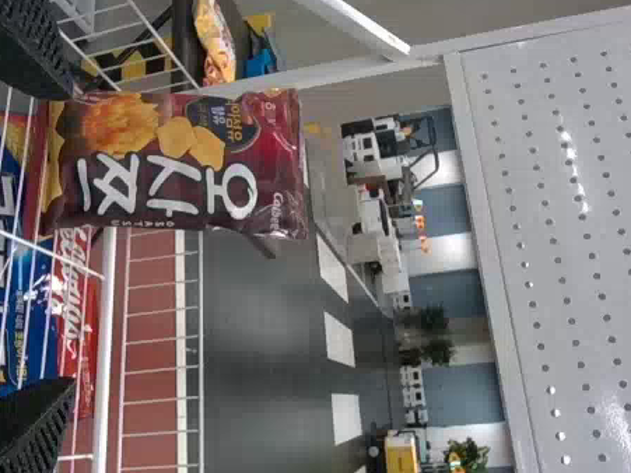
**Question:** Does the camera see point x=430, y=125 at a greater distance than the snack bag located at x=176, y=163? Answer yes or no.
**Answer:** Yes.

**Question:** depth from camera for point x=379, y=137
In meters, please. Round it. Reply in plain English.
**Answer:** Approximately 7.8m.

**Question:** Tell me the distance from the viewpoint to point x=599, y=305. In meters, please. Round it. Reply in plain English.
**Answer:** That's 0.4m.

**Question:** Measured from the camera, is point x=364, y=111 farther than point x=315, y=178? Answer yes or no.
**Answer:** No.

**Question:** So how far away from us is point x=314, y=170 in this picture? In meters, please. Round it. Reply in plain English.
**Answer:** 6.4m, roughly.

